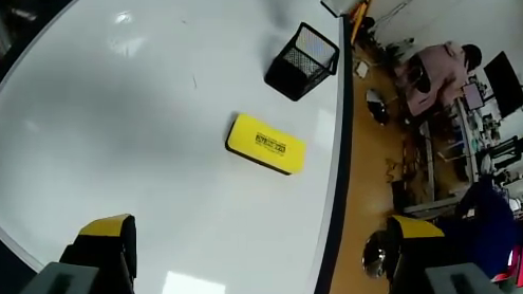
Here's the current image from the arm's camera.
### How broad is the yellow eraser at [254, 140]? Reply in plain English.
About 5.3 cm across.

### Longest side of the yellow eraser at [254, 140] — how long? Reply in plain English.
About 11.1 cm.

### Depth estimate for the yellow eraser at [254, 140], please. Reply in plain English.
It's roughly 29.4 cm from the lens.

